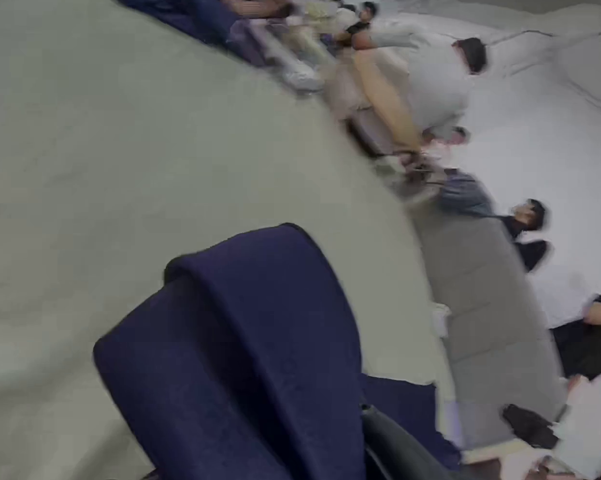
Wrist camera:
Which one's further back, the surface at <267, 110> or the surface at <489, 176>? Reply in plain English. In terms of distance to the camera, between the surface at <267, 110> and the surface at <489, 176> the larger belongs to the surface at <489, 176>.
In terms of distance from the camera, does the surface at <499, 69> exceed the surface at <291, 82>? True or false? true
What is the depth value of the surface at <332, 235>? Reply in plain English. The estimated depth of the surface at <332, 235> from the camera is 49.6 cm.
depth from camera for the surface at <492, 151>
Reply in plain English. In camera coordinates, the surface at <492, 151> has a depth of 260.1 cm.
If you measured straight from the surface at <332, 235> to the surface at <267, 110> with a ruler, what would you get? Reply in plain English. From the surface at <332, 235> to the surface at <267, 110> it is 32.0 cm.
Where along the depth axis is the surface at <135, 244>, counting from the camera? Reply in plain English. The distance between the camera and the surface at <135, 244> comes out to 20.9 cm.
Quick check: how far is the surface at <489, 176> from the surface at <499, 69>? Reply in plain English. The surface at <489, 176> and the surface at <499, 69> sit about 190.4 cm from each other.
